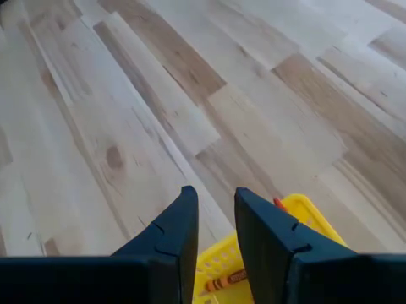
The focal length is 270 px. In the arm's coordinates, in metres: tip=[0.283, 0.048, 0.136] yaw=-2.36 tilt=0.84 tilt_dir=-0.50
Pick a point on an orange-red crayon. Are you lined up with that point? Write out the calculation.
Orange-red crayon: at (224, 279)
Spot straight below the gripper: (257, 241)
Error right in the image ≈ -0.028 m
Error up in the image ≈ -0.030 m
Image right, in the arm's axes = (cos(yaw), sin(yaw)) = (cos(-2.36), sin(-2.36)) = (-0.710, -0.704)
Image up, in the arm's axes = (-sin(yaw), cos(yaw)) = (0.704, -0.710)
Move = error right × image right + error up × image up = -0.028 × (-0.710, -0.704) + (-0.030) × (0.704, -0.710) = (-0.001, 0.041) m
Goal = tip + move = (0.283, 0.048) + (-0.001, 0.041) = (0.282, 0.089) m
Distance to move = √((-0.001)² + 0.041²) = 0.041 m
Lined up (within 0.02 m)? 0.041 ≥ 0.02, so no
